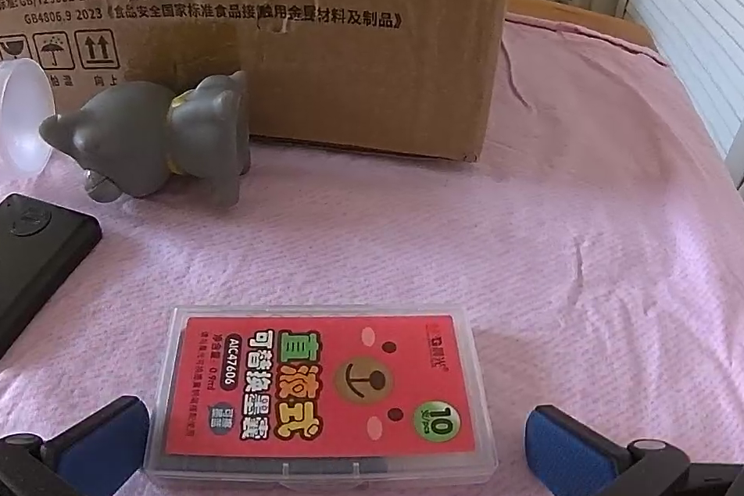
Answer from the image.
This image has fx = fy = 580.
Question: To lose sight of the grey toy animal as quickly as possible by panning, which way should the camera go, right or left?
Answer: right

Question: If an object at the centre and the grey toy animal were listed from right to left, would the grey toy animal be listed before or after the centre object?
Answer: after

